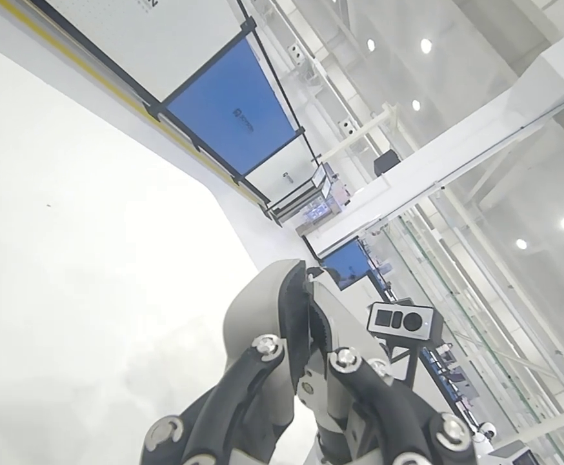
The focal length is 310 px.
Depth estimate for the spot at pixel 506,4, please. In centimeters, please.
262.0 centimeters.
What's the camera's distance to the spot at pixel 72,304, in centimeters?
24.3 centimeters.
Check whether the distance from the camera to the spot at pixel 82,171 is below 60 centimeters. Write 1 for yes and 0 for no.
1
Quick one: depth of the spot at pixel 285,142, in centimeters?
333.2 centimeters.
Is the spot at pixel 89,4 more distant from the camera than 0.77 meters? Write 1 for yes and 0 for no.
1
